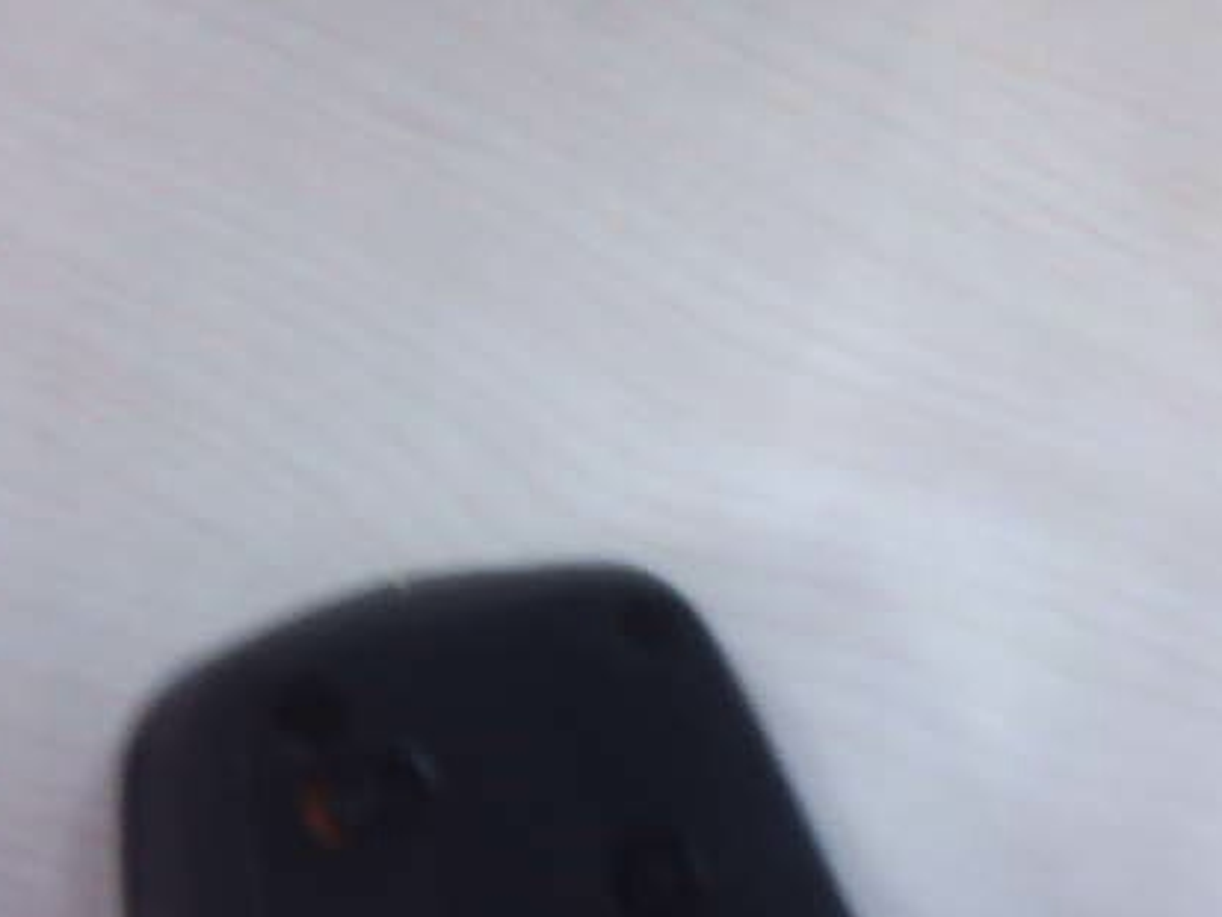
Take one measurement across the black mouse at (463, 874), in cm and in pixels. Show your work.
Physical size ≈ 5.9 cm
Edge pixels: (128, 874), (829, 874)
Size in pixels = 829 - 128 = 701 px
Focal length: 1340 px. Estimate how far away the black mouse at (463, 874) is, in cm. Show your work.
Distance from the camera = focal length · physical size / size in pixels = 1340 · 5.9 / 701 = 11.3 cm
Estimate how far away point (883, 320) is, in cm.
16.2
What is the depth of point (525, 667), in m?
0.12
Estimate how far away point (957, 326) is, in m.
0.16
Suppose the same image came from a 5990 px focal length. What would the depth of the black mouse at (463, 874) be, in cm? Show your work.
Distance from the camera = focal length · physical size / size in pixels = 5990 · 5.9 / 701 = 50.4 cm
